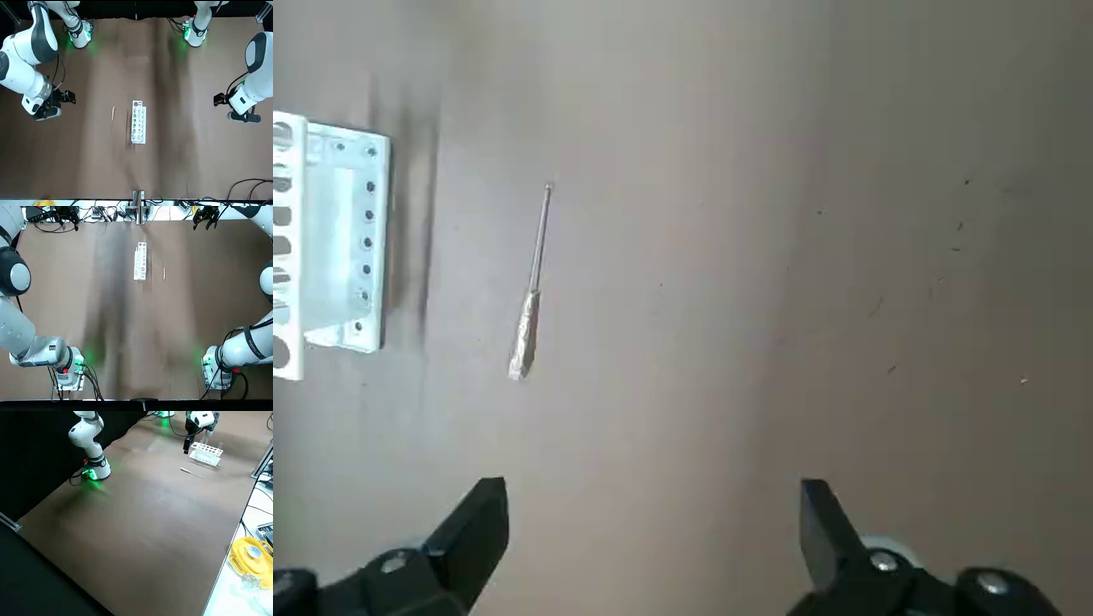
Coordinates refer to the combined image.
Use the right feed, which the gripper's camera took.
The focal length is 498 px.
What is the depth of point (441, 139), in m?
0.47
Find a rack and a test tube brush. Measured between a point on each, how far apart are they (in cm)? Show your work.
Rack: pixel (331, 244), depth: about 48.0 cm
Test tube brush: pixel (526, 304), depth: about 48.8 cm
Difference in the image plane: about 19.9 cm
Depth difference = 48.8 - 48.0 = 0.8 cm
Distance = sqrt(difference in the image plane^2 + depth difference^2) = sqrt(19.9^2 + 0.8^2) = 19.9 cm
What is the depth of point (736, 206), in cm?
44.2
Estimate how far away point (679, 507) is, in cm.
50.5
